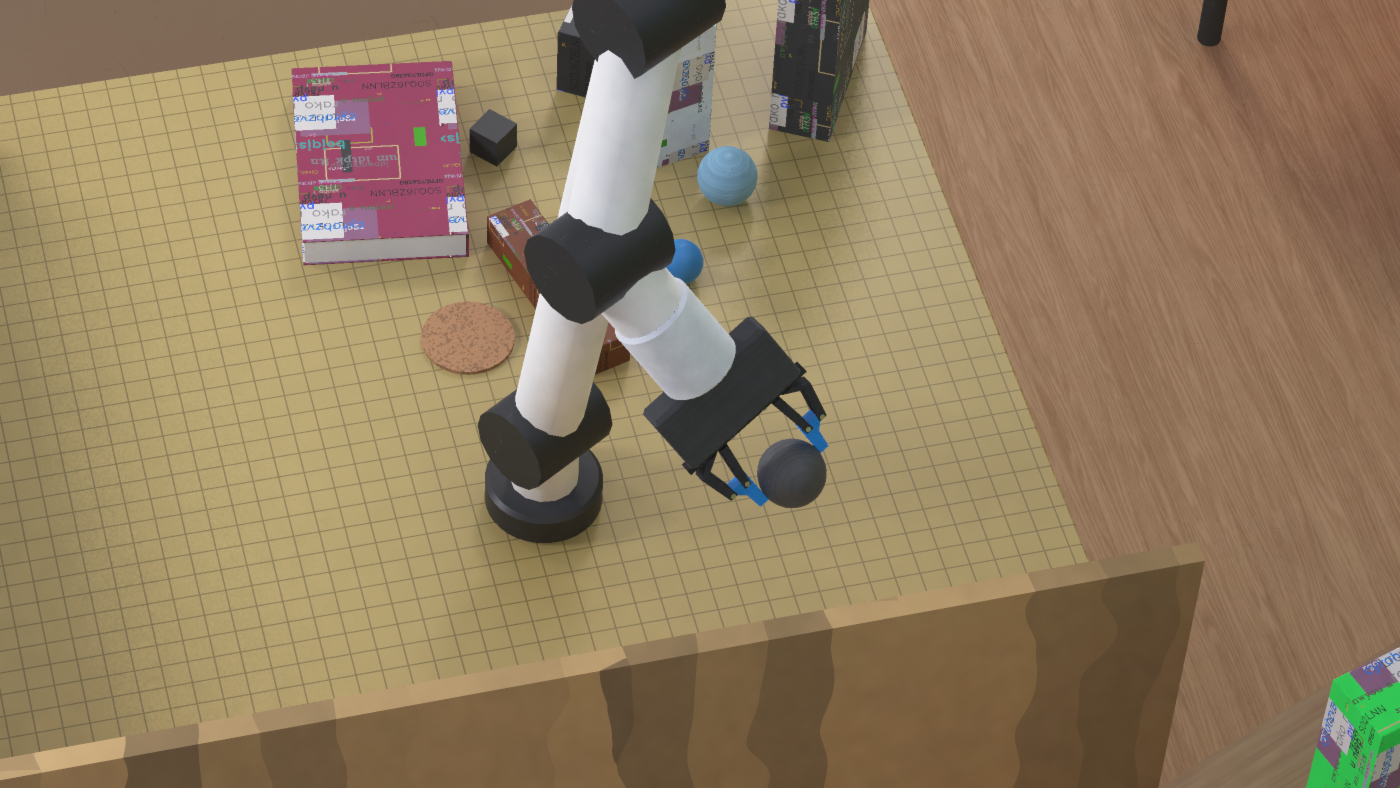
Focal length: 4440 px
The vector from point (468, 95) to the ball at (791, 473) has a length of 3 ft.
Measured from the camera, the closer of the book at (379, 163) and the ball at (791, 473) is the ball.
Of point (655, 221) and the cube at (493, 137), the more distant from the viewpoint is the cube at (493, 137).
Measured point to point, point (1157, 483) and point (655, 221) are 5 ft apart.
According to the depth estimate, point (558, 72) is 14 ft from the camera.
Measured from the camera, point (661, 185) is 14 ft away.
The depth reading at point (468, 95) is 14 ft.
